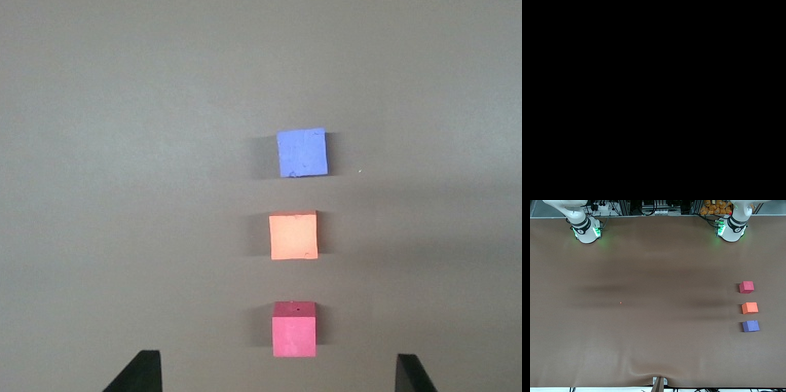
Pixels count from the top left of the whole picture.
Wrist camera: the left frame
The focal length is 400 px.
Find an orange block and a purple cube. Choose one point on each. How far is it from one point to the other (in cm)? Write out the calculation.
Orange block: pixel (293, 235), depth ≈ 53.1 cm
Purple cube: pixel (302, 153), depth ≈ 51.8 cm
Gap in the image plane ≈ 10.8 cm
Depth gap = 53.1 - 51.8 = 1.3 cm
Distance = √(gap in the image plane² + depth gap²) = √(10.8² + 1.3²) = 10.9 cm
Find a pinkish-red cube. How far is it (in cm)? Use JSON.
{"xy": [294, 330], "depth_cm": 55.5}
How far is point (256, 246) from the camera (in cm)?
59.5
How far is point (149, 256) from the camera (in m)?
0.60
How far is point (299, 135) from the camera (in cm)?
51.4
